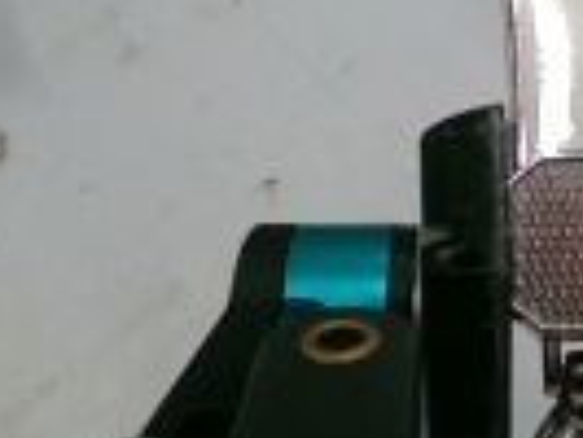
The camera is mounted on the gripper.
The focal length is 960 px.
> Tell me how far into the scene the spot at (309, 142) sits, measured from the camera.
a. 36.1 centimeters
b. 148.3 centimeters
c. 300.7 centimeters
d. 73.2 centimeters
a
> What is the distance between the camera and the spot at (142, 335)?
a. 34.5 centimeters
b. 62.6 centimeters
a
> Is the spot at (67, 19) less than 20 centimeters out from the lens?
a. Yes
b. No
b
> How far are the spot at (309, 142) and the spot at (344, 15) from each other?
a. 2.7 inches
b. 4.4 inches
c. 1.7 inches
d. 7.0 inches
a
